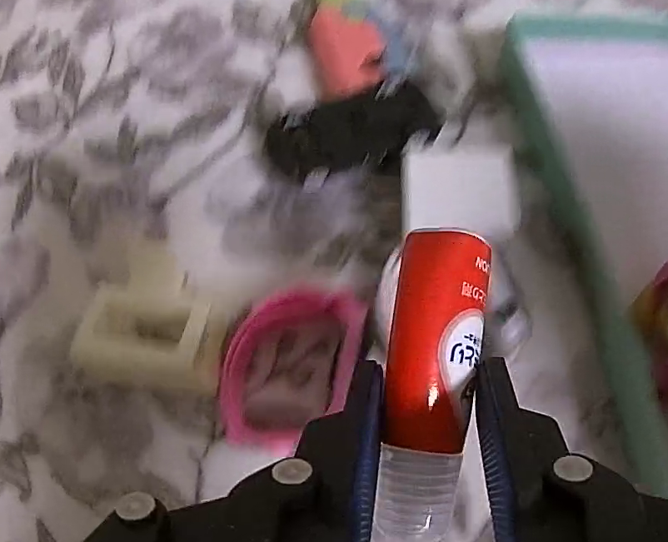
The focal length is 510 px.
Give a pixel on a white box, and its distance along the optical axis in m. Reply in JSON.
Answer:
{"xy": [460, 188], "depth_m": 0.190}

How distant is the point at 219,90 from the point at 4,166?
136 mm

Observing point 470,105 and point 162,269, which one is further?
point 470,105

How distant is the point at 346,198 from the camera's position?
8.68 inches

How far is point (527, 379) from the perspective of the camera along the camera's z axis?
18.4 cm

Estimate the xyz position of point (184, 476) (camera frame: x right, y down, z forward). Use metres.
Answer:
(-0.059, 0.078, 0.179)

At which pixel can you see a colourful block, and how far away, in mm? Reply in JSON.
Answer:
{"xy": [347, 38], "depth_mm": 235}

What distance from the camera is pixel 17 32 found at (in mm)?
299

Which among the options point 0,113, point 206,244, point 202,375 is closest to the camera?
point 202,375

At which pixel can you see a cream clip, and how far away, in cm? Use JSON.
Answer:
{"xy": [139, 330], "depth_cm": 18.4}

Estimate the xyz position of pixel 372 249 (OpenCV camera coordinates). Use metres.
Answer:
(0.016, -0.009, 0.210)

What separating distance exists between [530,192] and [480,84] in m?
0.068

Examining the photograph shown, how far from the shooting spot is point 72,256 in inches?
8.65

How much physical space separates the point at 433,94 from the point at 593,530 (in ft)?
0.725

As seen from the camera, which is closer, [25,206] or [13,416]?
[13,416]

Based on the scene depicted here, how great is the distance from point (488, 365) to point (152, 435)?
0.137 metres

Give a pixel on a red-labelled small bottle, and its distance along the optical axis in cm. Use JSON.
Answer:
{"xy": [439, 338], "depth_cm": 11.3}

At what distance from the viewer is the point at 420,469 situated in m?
0.116

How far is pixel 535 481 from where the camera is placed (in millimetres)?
76

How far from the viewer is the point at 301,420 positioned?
0.607ft

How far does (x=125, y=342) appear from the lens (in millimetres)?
171
